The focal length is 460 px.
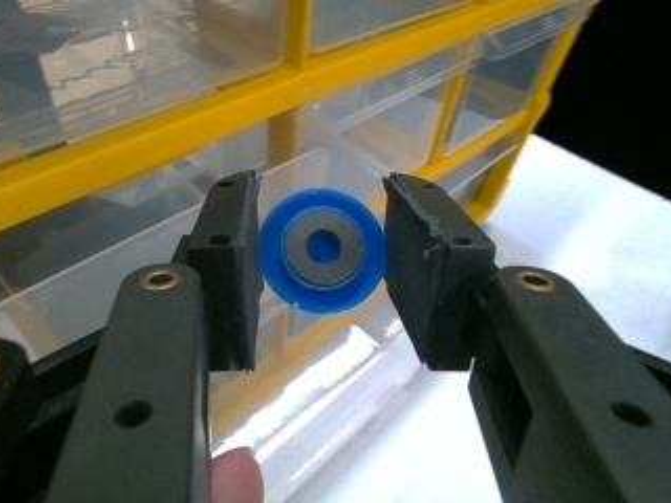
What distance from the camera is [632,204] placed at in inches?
19.69

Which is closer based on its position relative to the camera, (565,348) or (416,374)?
(565,348)

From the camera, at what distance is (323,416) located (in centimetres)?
29.5

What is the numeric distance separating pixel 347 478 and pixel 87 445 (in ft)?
0.829

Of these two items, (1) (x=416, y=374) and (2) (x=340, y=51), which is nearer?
(2) (x=340, y=51)

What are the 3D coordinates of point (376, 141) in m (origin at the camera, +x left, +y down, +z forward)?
(-0.019, -0.054, 0.227)

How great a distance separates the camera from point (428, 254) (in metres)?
0.089

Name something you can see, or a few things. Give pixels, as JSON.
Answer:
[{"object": "small blue wheel", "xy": [321, 250]}, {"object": "clear drawer", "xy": [112, 252]}]

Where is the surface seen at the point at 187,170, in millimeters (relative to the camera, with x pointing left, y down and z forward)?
(51, -28, 154)

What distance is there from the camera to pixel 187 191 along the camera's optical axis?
15.8 cm

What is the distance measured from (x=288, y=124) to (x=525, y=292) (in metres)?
0.119

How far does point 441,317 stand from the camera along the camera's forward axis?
8.9 cm

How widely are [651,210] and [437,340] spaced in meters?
0.509

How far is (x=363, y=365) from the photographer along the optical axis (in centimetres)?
32.5

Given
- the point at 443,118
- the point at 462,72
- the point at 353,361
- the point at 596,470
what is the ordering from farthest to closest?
the point at 353,361 > the point at 443,118 > the point at 462,72 > the point at 596,470

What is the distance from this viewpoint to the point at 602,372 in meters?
0.062

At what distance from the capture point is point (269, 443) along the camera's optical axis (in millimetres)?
277

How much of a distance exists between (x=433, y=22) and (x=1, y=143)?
0.175m
